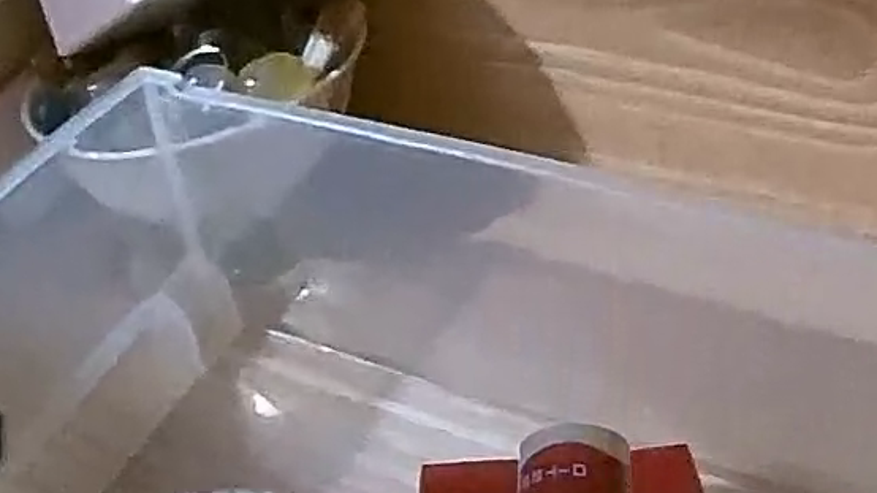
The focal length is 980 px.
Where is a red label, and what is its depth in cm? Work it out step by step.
Location: (565, 481)
Edges: (517, 488), (626, 484)
Size in pixels = √((626 − 517)² + (488 − 484)²) = 109 px
True size ≈ 1.4 cm
Distance = focal length × true size ÷ size in pixels = 980 × 1.4 ÷ 109 = 12.6 cm
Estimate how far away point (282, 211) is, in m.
0.228
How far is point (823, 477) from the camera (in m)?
0.217
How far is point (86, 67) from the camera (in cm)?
26.3
